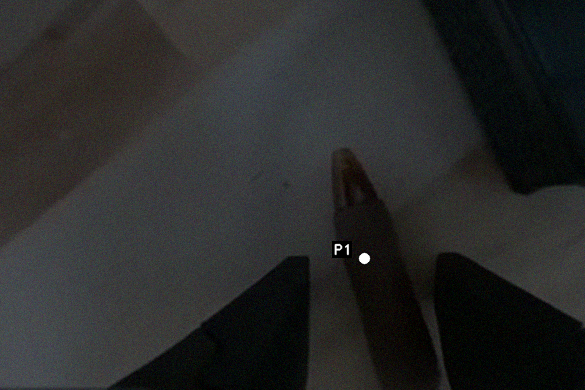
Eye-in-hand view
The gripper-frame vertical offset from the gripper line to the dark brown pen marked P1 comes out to 0.8cm up.
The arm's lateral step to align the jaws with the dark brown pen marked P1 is 0.3cm to the left.
